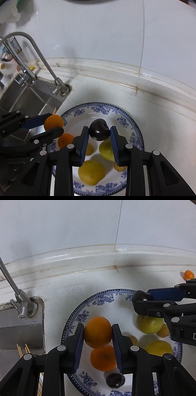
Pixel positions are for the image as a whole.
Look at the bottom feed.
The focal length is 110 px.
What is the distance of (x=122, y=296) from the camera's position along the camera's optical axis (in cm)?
22.7

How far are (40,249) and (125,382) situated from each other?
300mm

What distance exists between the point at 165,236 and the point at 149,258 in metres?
0.09

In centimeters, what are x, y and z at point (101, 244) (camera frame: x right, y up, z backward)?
(0.8, 12.5, -24.4)

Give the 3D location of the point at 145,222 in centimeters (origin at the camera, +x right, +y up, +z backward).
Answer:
(11.3, 17.8, -21.2)

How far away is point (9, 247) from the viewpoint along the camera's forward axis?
176 millimetres

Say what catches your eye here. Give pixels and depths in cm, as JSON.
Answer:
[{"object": "blue-and-white plate", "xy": [80, 309], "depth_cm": 20.2}, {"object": "tiled wall", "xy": [80, 218], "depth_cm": 18.2}, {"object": "dark plum", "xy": [141, 296], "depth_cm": 14.0}]

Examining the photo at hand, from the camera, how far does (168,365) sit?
2.13 inches

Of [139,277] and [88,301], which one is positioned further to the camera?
[139,277]

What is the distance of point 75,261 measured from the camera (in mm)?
252

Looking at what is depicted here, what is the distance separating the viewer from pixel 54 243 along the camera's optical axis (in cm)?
21.2

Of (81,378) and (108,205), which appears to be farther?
(108,205)

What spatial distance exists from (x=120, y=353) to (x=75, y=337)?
40 mm

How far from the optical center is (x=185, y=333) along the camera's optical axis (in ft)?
0.21

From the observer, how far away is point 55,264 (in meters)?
0.24

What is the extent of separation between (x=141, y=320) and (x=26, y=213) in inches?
11.15

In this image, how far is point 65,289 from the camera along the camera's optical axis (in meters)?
0.24
